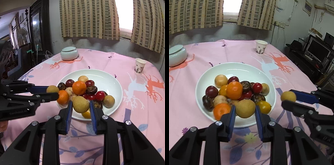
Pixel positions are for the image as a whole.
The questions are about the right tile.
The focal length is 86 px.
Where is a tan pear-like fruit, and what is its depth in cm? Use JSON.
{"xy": [245, 108], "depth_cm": 10.7}
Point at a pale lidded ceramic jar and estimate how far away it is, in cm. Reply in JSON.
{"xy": [176, 55], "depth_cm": 30.5}
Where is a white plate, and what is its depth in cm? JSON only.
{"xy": [203, 86], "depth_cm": 25.9}
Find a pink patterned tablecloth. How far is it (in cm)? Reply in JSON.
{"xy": [175, 94], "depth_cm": 22.9}
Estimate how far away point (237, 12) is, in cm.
77.2
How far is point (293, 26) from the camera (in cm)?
100.6
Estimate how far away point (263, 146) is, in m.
0.17
